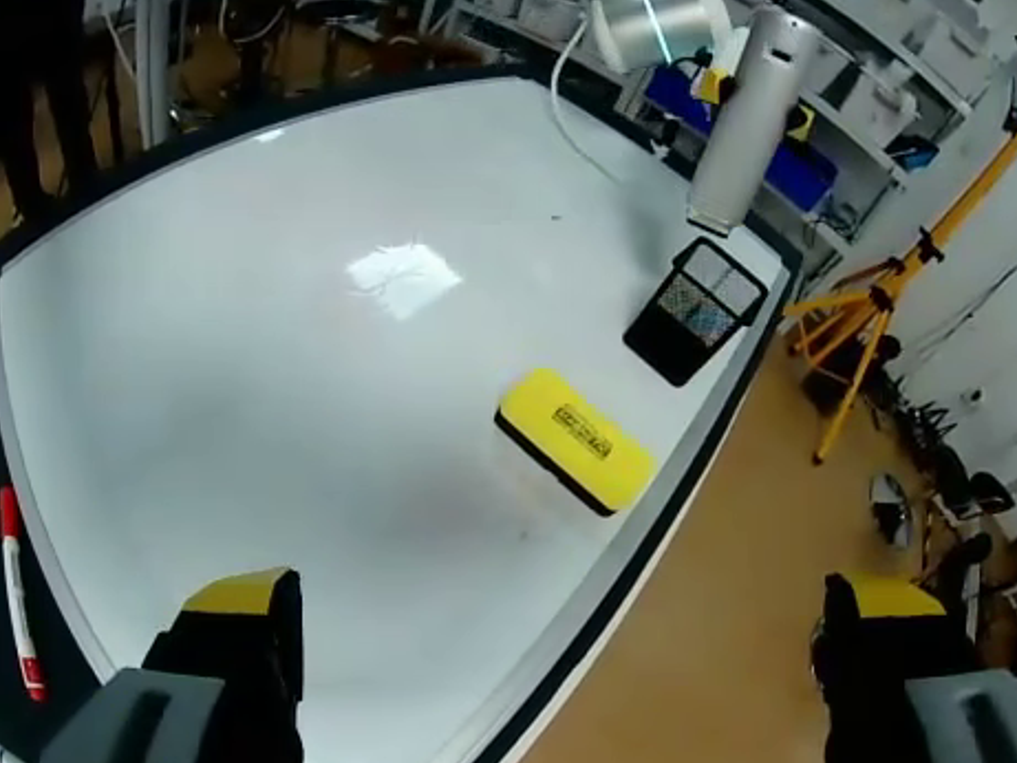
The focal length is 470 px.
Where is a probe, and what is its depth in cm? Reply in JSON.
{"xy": [746, 113], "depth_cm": 26.9}
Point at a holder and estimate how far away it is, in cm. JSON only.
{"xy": [696, 309], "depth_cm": 36.4}
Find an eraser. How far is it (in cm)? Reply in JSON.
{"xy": [579, 439], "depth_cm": 30.7}
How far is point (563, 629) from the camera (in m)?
0.257
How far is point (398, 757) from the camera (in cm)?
17.7
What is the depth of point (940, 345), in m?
1.904
